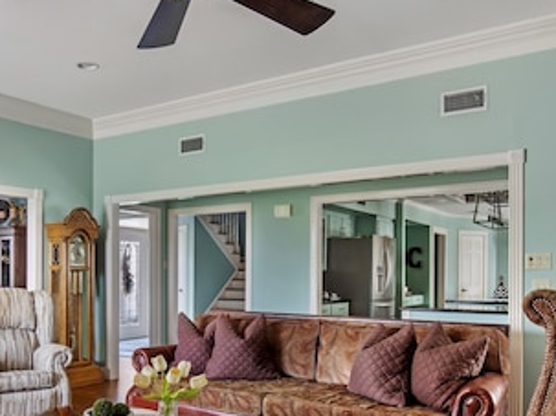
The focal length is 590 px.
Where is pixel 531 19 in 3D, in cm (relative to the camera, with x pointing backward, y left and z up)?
(-413, -157, 118)

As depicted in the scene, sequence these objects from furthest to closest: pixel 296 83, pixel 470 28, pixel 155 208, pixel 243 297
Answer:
pixel 243 297 → pixel 155 208 → pixel 296 83 → pixel 470 28

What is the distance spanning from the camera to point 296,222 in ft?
21.3

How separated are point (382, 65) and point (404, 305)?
17.2 feet

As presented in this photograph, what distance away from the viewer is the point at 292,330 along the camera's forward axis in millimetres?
4393

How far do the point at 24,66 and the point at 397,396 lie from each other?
363 centimetres

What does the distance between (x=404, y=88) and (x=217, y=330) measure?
7.49 ft

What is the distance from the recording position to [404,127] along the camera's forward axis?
4632 millimetres

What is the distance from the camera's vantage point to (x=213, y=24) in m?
3.88

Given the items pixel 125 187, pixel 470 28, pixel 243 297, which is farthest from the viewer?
pixel 243 297

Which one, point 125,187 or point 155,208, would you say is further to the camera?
point 155,208

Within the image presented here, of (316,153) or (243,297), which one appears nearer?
(316,153)

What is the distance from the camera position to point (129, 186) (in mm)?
5971

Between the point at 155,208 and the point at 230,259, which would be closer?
the point at 155,208

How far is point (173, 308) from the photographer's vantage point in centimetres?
786

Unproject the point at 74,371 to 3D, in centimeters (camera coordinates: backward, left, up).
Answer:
(-556, 205, -164)

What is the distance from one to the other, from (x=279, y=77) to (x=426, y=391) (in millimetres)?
2825

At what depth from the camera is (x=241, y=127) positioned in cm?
536

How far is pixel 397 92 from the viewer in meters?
4.69

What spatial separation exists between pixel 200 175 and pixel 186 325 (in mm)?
1678

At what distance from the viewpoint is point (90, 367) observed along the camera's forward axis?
19.0 feet

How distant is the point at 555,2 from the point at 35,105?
430cm

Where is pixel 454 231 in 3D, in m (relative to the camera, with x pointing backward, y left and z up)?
(-11.29, -3.14, -0.48)
